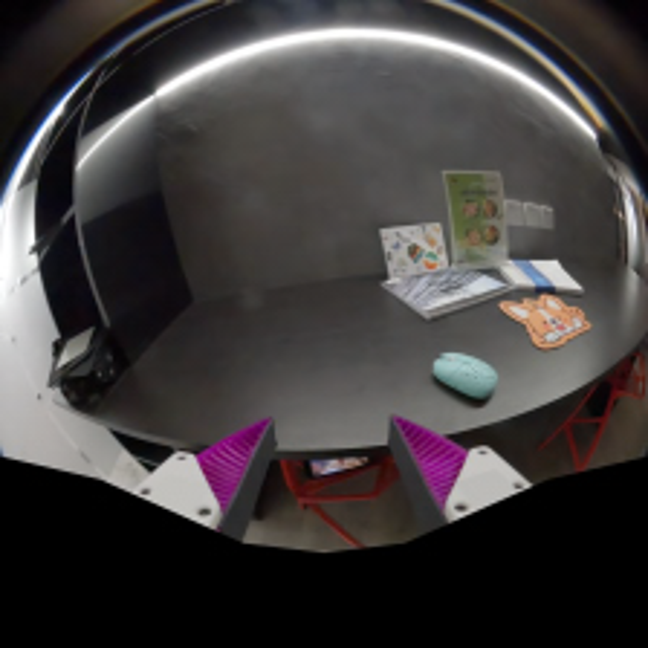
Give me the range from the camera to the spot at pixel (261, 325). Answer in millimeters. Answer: 611 mm
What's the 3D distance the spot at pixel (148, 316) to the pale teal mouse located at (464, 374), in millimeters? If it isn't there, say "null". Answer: 801 mm
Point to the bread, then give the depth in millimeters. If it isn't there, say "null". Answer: null
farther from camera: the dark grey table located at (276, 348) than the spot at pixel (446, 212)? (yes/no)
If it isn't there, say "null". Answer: no
